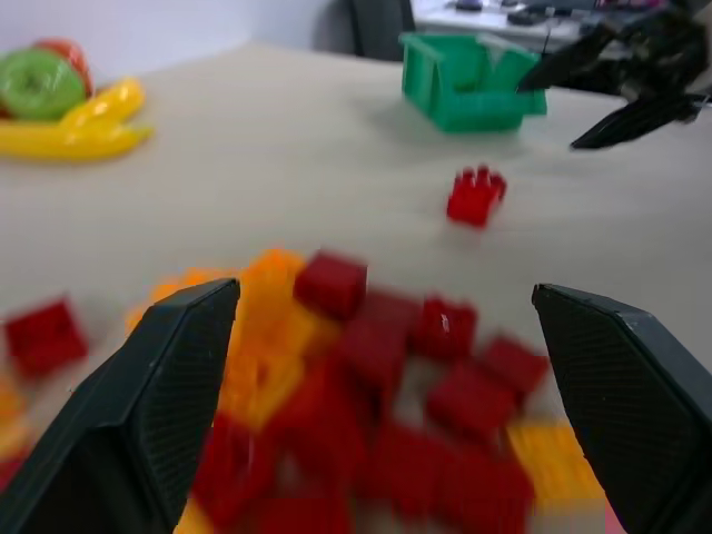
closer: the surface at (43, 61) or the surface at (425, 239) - the surface at (425, 239)
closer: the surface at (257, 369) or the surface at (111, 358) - the surface at (111, 358)
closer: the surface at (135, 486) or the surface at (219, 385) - the surface at (135, 486)
